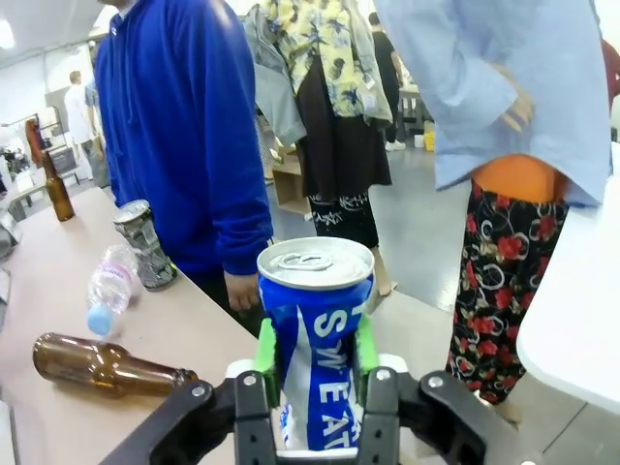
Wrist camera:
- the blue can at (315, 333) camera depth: 12.5 cm
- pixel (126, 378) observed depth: 25.5 cm
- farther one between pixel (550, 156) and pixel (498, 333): Pixel (498, 333)
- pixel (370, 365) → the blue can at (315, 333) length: 2.5 cm
